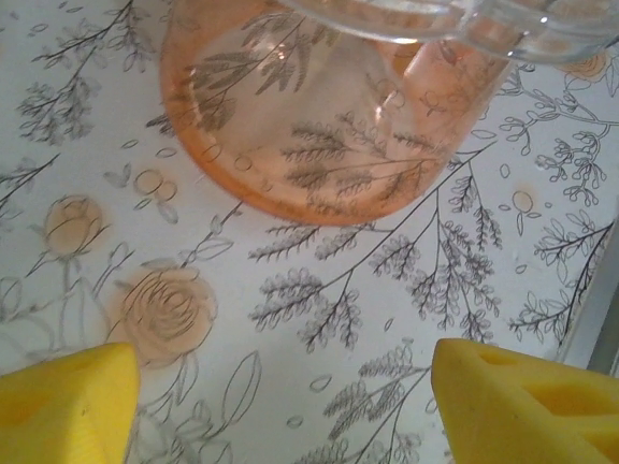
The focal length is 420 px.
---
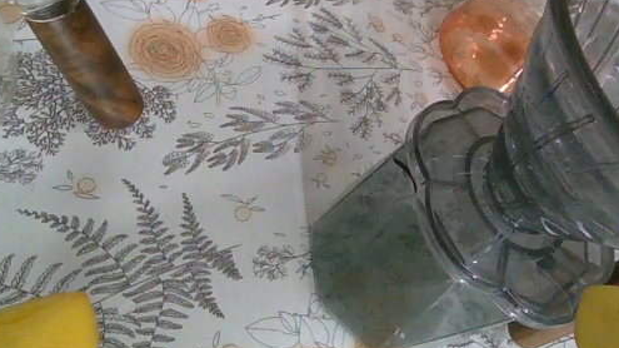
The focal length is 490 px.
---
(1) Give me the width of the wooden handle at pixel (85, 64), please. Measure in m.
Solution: 0.020 m
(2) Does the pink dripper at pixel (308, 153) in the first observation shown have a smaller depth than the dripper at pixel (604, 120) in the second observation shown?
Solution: No
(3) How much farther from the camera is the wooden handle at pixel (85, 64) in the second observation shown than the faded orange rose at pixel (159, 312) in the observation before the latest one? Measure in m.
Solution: 0.053 m
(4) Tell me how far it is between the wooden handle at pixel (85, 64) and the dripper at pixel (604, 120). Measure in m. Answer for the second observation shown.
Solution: 0.166 m
